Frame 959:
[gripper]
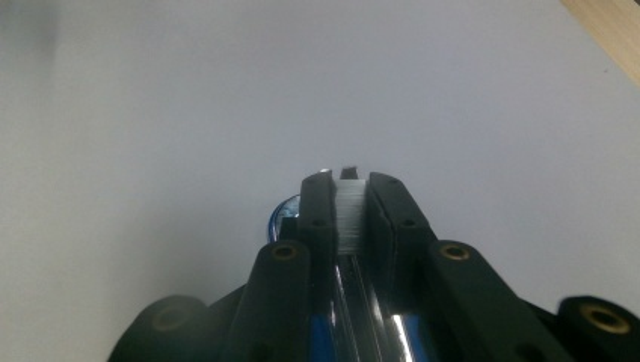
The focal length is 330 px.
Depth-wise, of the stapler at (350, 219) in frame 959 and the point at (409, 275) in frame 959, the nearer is the point at (409, 275) in frame 959.
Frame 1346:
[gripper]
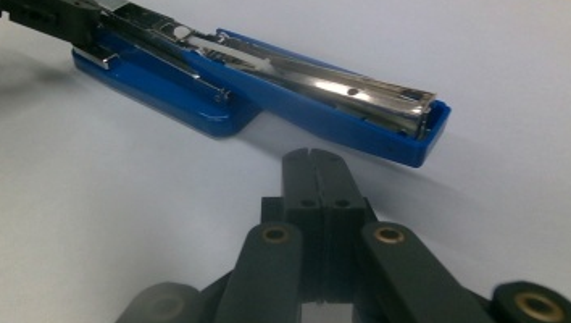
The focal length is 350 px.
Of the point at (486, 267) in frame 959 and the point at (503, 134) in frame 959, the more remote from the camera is the point at (503, 134) in frame 959.
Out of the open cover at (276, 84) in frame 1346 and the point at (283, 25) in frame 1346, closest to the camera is the open cover at (276, 84) in frame 1346.
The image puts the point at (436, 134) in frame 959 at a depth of eighteen centimetres.
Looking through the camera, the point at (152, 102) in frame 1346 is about eighteen centimetres away.
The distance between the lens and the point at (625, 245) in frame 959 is fifteen centimetres.
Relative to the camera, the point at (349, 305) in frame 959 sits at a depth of nine centimetres.
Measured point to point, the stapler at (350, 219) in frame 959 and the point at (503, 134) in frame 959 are thirteen centimetres apart.
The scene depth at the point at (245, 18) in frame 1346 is twenty-four centimetres.
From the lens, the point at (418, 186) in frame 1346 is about fourteen centimetres away.
